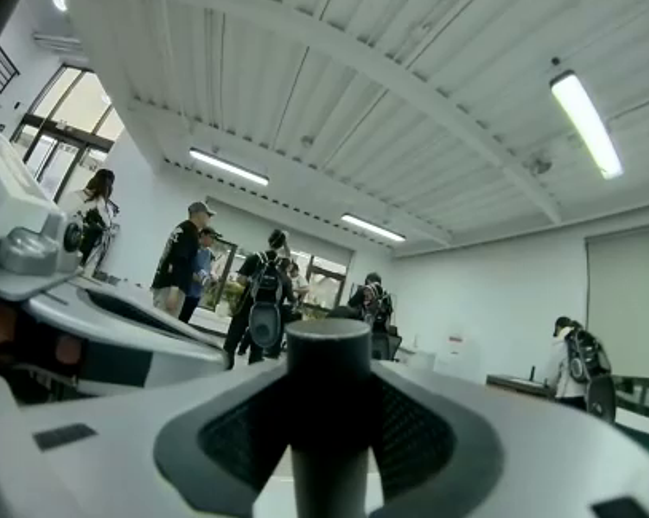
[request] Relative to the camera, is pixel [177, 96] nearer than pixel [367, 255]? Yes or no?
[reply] yes
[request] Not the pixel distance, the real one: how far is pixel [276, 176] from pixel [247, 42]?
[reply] They're about 2.24 m apart.
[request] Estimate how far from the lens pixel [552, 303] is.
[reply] Estimated at 2.35 m.
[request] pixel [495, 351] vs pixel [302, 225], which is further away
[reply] Pixel [302, 225], it's more distant.
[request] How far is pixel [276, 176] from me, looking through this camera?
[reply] It's about 3.70 m away.
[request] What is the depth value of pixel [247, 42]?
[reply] It's 1.51 m away.
